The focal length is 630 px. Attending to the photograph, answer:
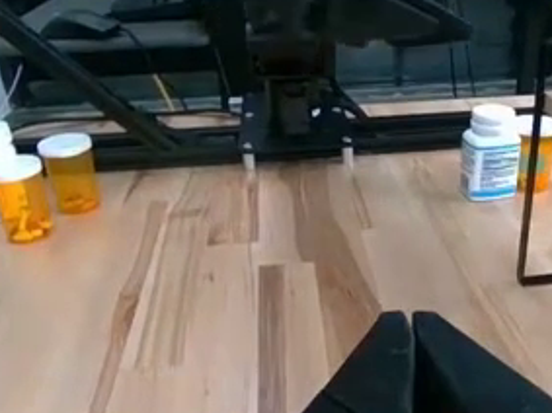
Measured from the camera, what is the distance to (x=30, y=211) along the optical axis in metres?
0.558

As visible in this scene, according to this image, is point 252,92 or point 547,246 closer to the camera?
point 547,246

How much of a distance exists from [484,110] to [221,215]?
0.254m

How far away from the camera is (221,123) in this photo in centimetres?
77.4

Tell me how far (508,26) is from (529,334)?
321.8 centimetres

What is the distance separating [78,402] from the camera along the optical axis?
381 mm

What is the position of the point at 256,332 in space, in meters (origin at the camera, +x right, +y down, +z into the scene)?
(-0.012, 0.084, 0.423)

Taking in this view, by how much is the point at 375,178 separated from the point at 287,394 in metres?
0.308

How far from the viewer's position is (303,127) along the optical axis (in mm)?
683

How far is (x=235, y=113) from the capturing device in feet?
2.649

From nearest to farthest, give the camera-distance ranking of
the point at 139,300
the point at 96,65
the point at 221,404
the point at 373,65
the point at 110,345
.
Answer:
the point at 221,404
the point at 110,345
the point at 139,300
the point at 96,65
the point at 373,65

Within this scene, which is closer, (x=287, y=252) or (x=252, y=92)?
(x=287, y=252)

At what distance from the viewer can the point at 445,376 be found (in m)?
0.077

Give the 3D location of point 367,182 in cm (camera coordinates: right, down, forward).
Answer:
(9.2, -2.4, 61.9)

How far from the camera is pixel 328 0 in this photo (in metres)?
0.510

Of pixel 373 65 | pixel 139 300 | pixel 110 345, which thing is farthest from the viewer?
pixel 373 65

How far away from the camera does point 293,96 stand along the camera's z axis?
675mm

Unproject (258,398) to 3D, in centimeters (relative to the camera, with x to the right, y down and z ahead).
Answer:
(-0.9, 11.2, 36.8)

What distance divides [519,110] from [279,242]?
1.231 feet

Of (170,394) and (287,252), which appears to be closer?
(170,394)

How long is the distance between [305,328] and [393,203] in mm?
197

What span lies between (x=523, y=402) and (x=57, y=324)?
0.429 m

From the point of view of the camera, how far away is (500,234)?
20.08 inches
